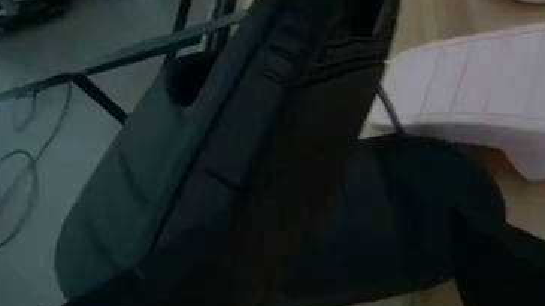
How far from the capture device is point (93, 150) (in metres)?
2.137

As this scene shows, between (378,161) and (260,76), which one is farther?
(378,161)

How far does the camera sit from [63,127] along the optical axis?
2342 millimetres

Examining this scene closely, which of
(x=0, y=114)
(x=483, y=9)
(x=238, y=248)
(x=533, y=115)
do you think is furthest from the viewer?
(x=0, y=114)

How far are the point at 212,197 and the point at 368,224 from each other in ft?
0.547

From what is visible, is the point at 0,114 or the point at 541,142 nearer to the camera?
the point at 541,142

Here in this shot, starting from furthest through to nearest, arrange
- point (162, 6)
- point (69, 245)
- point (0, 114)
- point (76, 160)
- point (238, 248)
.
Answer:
point (0, 114)
point (162, 6)
point (76, 160)
point (69, 245)
point (238, 248)

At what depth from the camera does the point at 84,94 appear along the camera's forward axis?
2.396 metres

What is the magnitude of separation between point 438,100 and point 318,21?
0.235 m

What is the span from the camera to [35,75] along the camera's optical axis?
9.052ft

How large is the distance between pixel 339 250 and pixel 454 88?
5.70 inches

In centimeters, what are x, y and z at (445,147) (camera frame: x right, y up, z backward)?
(11.1, 0.4, -30.2)

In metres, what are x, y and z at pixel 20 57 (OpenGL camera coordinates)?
(-1.502, 0.573, -2.965)

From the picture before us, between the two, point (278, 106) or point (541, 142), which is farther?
point (541, 142)

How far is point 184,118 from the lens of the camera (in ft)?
0.401

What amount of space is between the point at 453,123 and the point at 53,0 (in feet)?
10.346

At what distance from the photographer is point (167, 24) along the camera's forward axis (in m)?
2.342

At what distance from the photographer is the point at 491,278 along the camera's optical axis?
0.274ft

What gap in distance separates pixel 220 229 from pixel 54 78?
9.235 ft

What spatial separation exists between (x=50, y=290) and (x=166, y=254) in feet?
6.558

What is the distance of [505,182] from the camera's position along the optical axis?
335 mm

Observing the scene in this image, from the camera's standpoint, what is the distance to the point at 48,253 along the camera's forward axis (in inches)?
76.79

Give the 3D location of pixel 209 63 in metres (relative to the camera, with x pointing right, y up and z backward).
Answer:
(-0.016, 0.024, -0.128)
